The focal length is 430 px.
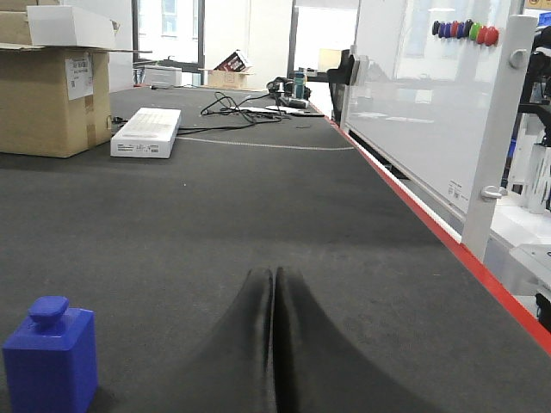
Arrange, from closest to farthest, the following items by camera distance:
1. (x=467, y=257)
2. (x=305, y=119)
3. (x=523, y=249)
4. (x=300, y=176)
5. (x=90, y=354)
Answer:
(x=90, y=354)
(x=467, y=257)
(x=300, y=176)
(x=523, y=249)
(x=305, y=119)

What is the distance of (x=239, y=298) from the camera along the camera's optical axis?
0.341 ft

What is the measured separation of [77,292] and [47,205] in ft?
1.002

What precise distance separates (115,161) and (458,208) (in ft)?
2.479

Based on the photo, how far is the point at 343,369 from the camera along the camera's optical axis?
0.243 ft

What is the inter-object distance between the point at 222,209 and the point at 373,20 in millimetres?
1002

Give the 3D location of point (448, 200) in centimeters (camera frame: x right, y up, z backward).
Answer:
(31.6, -1.6, -79.1)

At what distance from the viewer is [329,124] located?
188.0 cm

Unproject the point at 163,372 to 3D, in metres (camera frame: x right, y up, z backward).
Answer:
(-0.097, -0.155, -0.369)

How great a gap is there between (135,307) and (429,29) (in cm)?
81.7

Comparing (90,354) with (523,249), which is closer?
(90,354)

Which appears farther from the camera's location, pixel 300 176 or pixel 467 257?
pixel 300 176

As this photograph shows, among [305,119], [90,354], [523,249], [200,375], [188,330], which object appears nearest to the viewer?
[200,375]

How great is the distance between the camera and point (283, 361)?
0.086 metres

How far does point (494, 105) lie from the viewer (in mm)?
617

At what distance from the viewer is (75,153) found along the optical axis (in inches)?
40.70

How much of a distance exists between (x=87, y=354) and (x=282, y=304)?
0.907ft

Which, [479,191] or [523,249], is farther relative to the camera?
[523,249]

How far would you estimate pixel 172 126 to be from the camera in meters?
1.255

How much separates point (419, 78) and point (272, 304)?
3.147 ft

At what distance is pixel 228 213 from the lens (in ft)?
2.438

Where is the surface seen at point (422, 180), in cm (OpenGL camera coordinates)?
(31.5, 2.6, -92.6)

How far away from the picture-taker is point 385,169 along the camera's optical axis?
1132 mm
